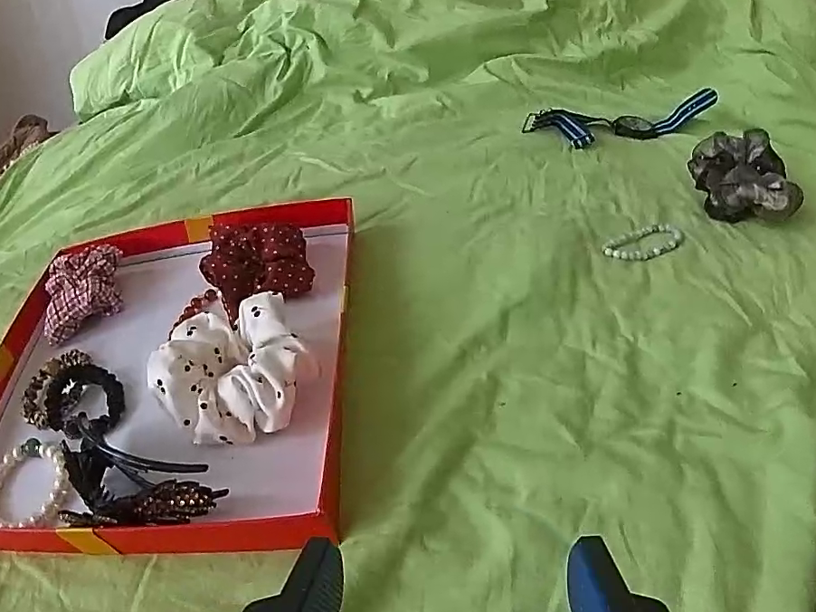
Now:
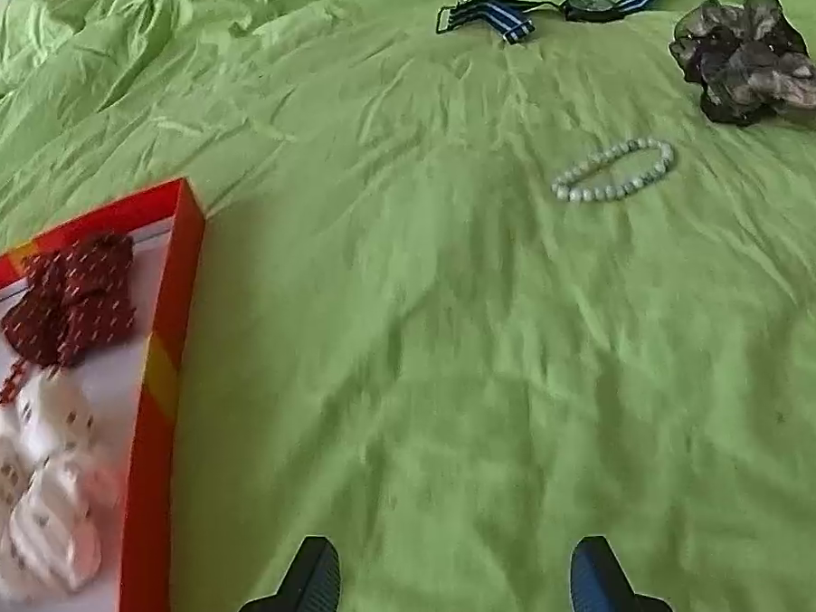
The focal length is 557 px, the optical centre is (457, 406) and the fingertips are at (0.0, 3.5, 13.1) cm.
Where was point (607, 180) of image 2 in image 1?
[637, 248]
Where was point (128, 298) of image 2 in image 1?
[310, 268]
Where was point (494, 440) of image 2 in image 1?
[563, 378]
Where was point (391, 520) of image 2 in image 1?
[501, 415]
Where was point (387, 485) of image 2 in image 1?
[498, 395]
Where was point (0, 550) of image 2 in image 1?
[208, 401]
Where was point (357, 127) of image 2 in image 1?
[469, 193]
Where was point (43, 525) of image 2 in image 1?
[258, 385]
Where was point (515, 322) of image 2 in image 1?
[576, 321]
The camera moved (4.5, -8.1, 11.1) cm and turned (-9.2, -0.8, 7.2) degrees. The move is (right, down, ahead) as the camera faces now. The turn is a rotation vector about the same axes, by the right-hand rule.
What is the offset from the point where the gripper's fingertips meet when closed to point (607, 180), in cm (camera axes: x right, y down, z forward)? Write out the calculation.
In image 1: (637, 248)
Lens distortion: large, but it mostly cancels out here
Corrected for the turn = (637, 248) rotated by (9.2, 0.8, -7.2) degrees = (629, 121)
Disparity in y = 121 - 180 = -59 px
Pixels from centre = 121 - 406 = -285 px
Depth = (focal length * move down - pixels from centre * move ahead) / disparity = (557 * (-8.1) - (-285) * 11.1) / (-59) = (-4511.7 - (-3163.5)) / (-59) = -1348.2 / (-59) = 22.9 cm
Right of the camera: about 6.7 cm
Down from the camera: about -10.1 cm
Offset = (right, down, depth) - fingertips = (6.7, -10.1, 22.9) - (0.0, 3.5, 13.1) = (6.7, -13.6, 9.8) cm
Between the fingers? no
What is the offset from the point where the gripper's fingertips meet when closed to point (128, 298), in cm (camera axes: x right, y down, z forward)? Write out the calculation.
In image 1: (310, 268)
Lens distortion: too large to triangulate
Estimated depth: about 22.0 cm
Right of the camera: about -15.1 cm
Down from the camera: about -4.9 cm
Offset = (right, down, depth) - fingertips = (-15.1, -4.9, 22.0) - (0.0, 3.5, 13.1) = (-15.1, -8.4, 8.9) cm
Between the fingers? no
